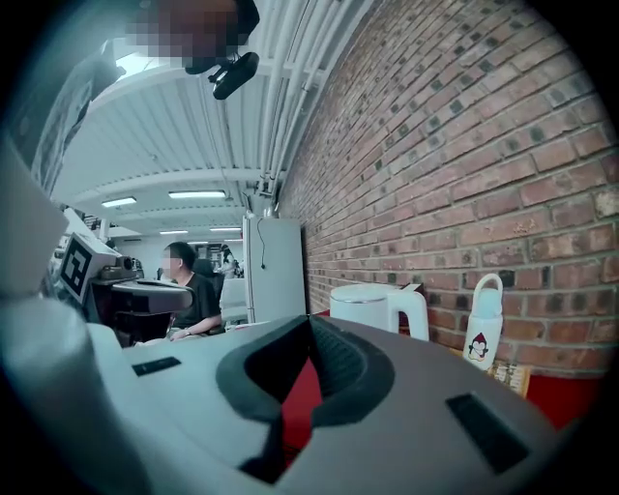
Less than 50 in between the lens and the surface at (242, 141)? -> No.
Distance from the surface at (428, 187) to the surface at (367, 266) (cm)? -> My estimate is 41.9 cm.
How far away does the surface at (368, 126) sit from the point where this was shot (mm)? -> Around 548 mm.
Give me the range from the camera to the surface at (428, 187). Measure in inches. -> Around 13.9 in.
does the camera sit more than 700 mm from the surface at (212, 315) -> Yes.
